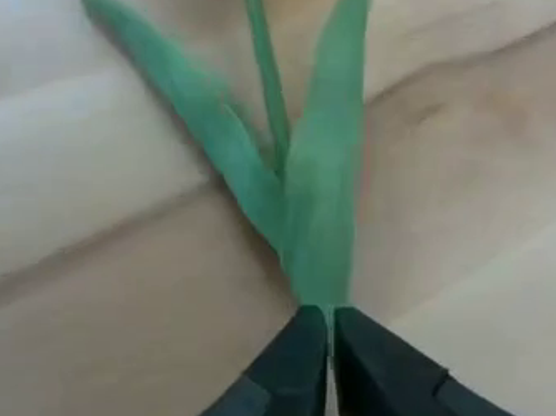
Operator: what in-plane offset gets the end effector aligned with the leaves at pixel column 311, row 148 in the wrist cam view
Use centimetres.
Robot: Left: 0.3 centimeters, up: 2.9 centimeters
Operator: What's the approach distance from the fingertips to the leaves at pixel column 311, row 148 in centimetres?
Robot: 4.0 centimeters
